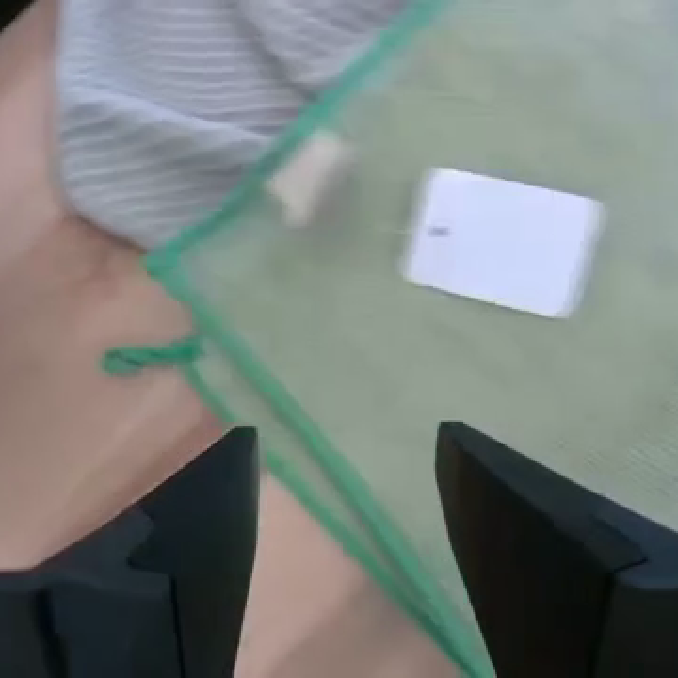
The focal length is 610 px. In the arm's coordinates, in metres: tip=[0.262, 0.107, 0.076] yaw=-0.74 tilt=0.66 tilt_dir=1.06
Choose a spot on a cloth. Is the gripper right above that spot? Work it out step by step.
Cloth: at (189, 74)
Spot straight below the gripper: (369, 485)
Error right in the image ≈ -0.060 m
Error up in the image ≈ 0.149 m
Image right, in the arm's axes = (cos(yaw), sin(yaw)) = (cos(-0.74), sin(-0.74)) = (0.738, -0.674)
Image up, in the arm's axes = (-sin(yaw), cos(yaw)) = (0.674, 0.738)
Move = error right * image right + error up * image up = -0.060 * (0.738, -0.674) + 0.149 * (0.674, 0.738) = (0.056, 0.150) m
Goal = tip + move = (0.262, 0.107) + (0.056, 0.150) = (0.318, 0.257) m
Distance to move = sqrt(0.056^2 + 0.150^2) = 0.160 m
Lined up (within 0.02 m)? 0.160 >= 0.02, so no
